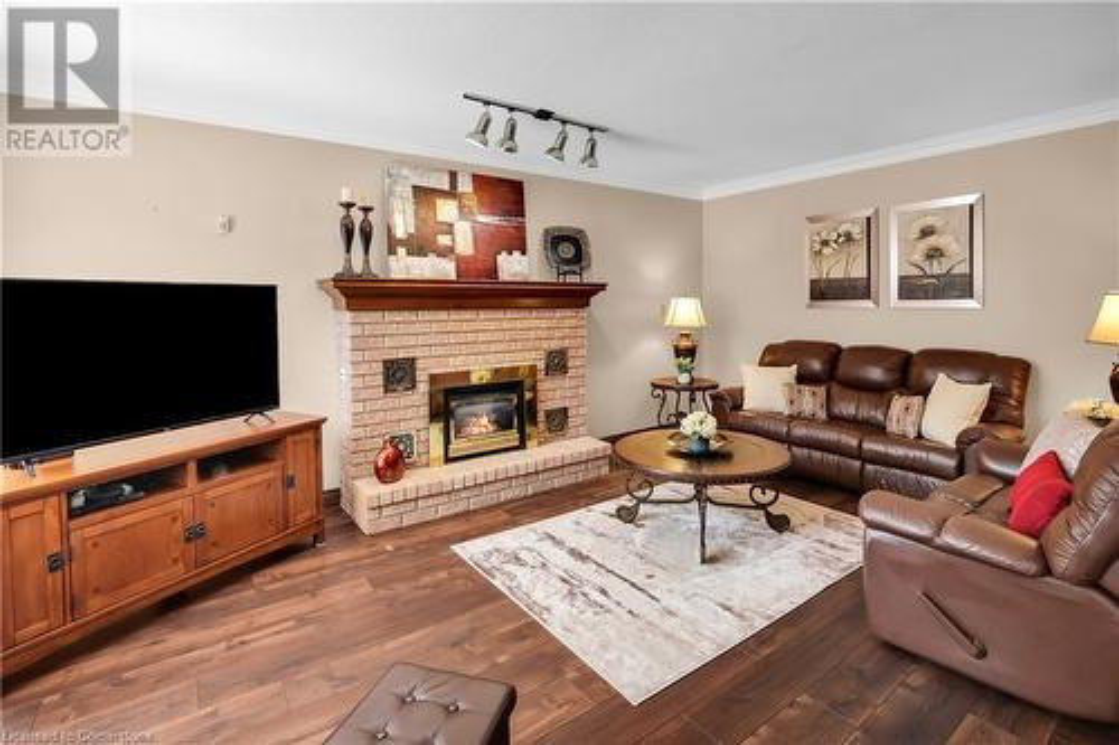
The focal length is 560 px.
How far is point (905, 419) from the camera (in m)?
3.967
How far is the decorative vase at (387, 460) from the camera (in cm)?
369.8
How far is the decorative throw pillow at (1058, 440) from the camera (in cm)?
256.8
